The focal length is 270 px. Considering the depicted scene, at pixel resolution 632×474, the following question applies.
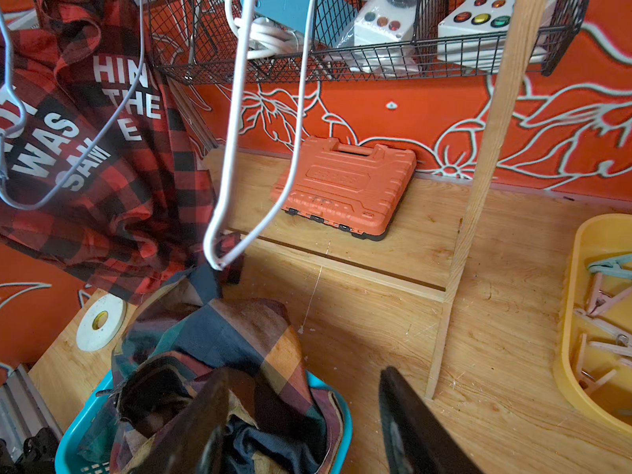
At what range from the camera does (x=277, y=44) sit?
29.9 centimetres

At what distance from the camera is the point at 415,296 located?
443 millimetres

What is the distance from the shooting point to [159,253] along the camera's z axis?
1.615ft

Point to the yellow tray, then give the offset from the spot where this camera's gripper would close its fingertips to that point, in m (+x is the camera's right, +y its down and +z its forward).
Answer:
(569, 370), offset (0.269, 0.082, 0.196)

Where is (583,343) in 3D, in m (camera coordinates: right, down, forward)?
(0.329, 0.122, 0.343)

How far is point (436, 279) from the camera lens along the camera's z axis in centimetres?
44.7

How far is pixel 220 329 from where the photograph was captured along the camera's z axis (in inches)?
13.00

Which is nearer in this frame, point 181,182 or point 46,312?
point 181,182

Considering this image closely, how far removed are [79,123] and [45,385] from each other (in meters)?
0.54

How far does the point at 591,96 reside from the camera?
0.37 metres

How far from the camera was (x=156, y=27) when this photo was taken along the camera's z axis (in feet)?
2.00

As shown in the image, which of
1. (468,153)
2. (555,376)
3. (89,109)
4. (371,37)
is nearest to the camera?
(371,37)

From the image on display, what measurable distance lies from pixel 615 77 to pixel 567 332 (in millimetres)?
303

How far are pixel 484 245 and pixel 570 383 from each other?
21.1 centimetres

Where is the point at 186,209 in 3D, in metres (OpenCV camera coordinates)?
(-0.286, -0.056, 0.571)

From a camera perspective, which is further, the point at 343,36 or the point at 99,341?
the point at 99,341

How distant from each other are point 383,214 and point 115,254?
1.578 feet

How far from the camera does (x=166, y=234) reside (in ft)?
1.84
